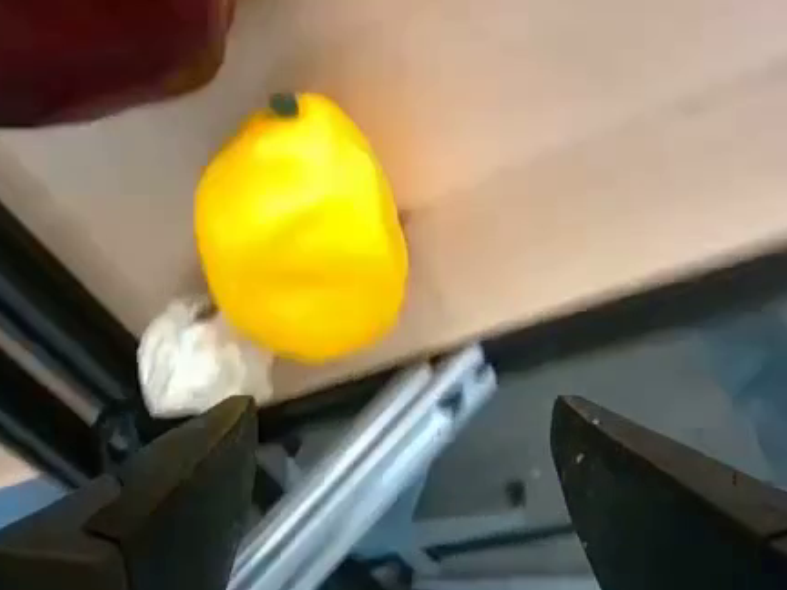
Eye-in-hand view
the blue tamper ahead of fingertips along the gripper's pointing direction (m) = Not visible.
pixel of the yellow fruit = 301,228
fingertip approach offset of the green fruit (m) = No green fruit in this image.
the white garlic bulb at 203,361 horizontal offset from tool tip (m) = 0.057 to the left
